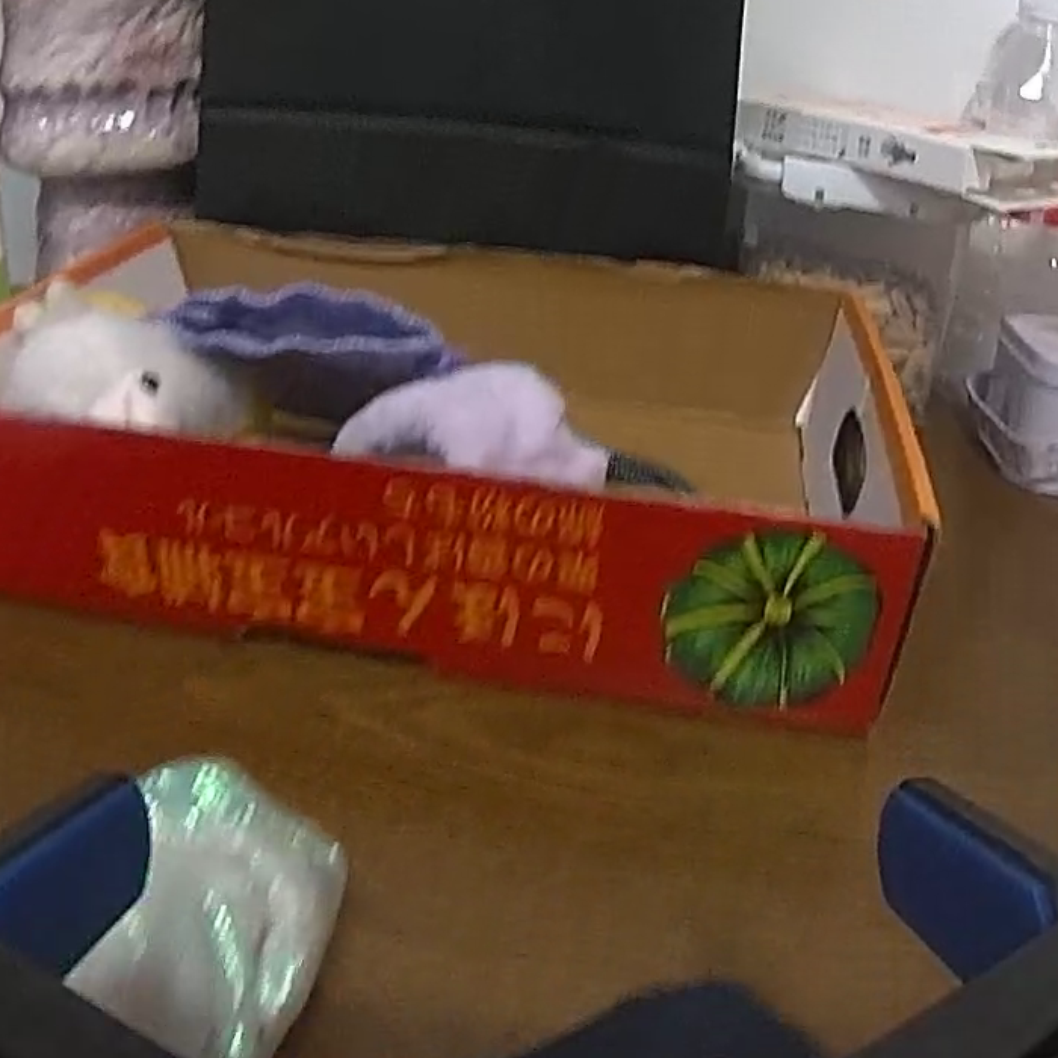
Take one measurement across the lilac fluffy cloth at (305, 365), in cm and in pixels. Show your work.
Physical span ≈ 4.2 cm
Opposite edges: (296, 415), (322, 285)
Span in pixels = √((322 - 296)² + (415 - 285)²) = 133 px
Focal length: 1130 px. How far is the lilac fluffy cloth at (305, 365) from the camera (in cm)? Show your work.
Distance from the camera = focal length × physical span / span in pixels = 1130 × 4.2 / 133 = 35.7 cm
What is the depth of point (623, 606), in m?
0.307
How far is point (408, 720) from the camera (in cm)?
31.4
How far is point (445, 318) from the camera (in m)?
0.519
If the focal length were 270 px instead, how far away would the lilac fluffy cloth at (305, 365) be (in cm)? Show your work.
Distance from the camera = focal length × physical span / span in pixels = 270 × 4.2 / 133 = 8.5 cm
